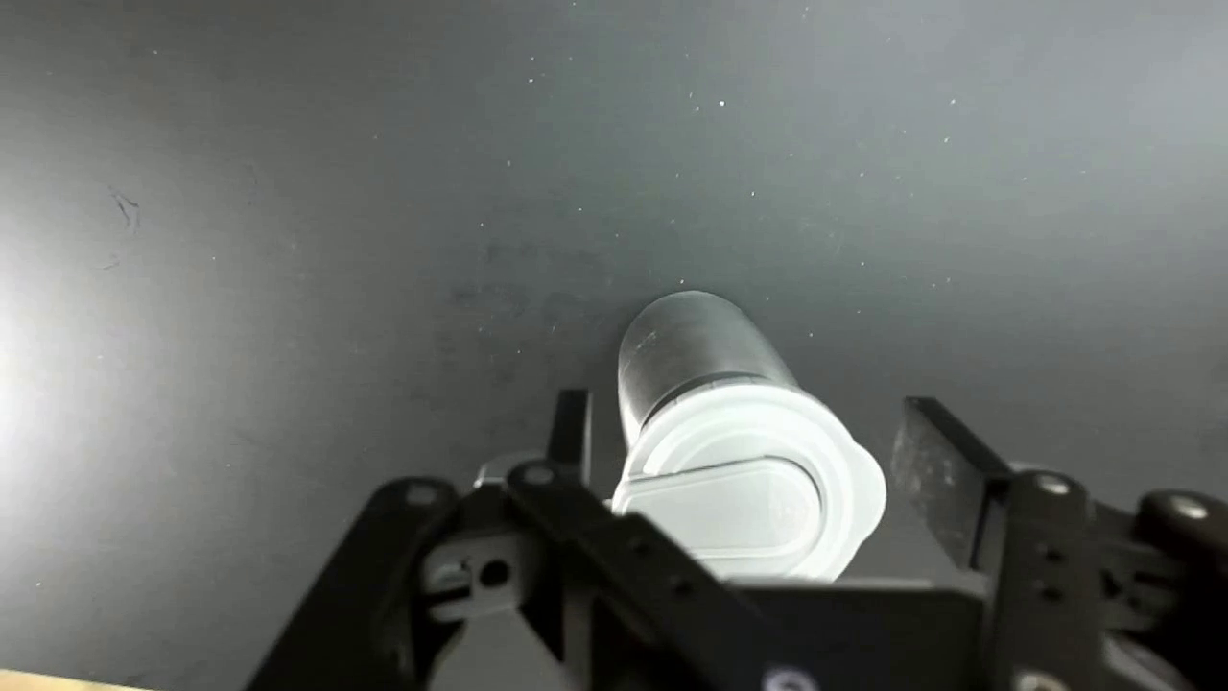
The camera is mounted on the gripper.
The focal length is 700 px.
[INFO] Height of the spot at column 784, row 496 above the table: 242 mm
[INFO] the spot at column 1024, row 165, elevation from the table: 0 mm
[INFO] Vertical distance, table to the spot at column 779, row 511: 242 mm
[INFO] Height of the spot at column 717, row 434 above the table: 238 mm
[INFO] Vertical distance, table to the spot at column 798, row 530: 241 mm
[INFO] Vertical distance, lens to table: 469 mm
